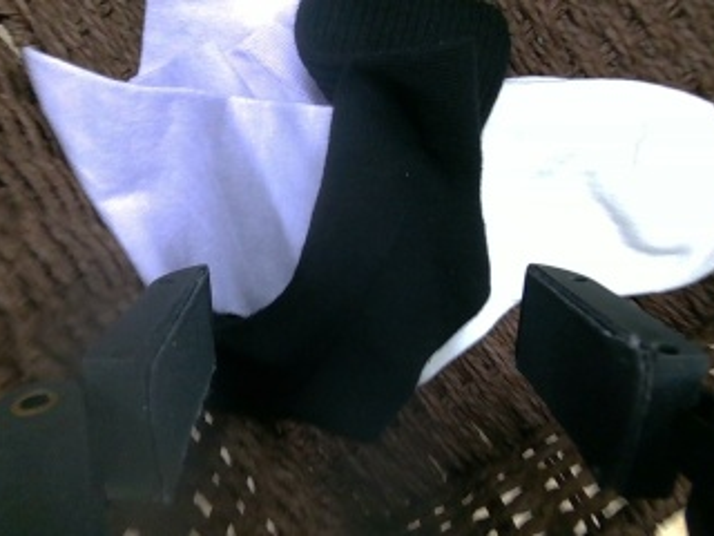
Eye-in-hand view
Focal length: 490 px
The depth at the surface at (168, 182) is 6.6in.
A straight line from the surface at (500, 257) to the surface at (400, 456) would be 3.7in long.
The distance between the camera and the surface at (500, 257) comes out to 7.5in.
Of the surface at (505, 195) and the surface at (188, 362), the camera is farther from the surface at (505, 195).
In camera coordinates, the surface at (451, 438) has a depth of 8.2in.
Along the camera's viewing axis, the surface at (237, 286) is 6.7in out.
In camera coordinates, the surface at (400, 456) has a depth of 8.3in.
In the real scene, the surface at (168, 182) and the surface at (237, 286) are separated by 1.8in, point to point.
